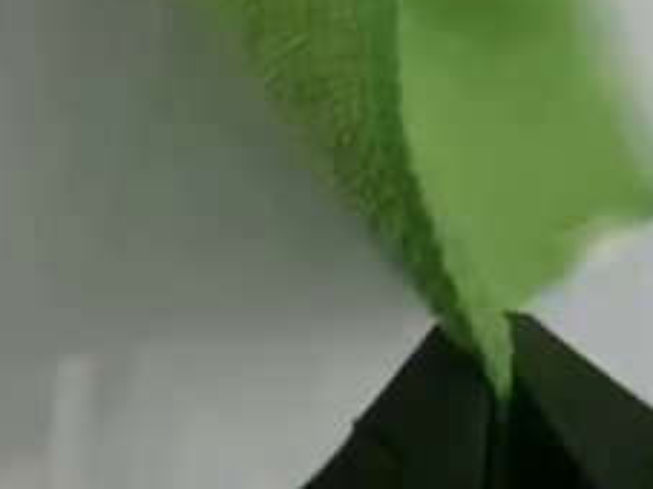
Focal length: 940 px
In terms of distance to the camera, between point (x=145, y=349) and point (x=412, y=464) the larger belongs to point (x=145, y=349).
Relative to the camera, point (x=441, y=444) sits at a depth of 0.072 metres.
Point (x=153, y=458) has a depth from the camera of 0.261 metres.
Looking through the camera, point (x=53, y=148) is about 0.252 metres away.
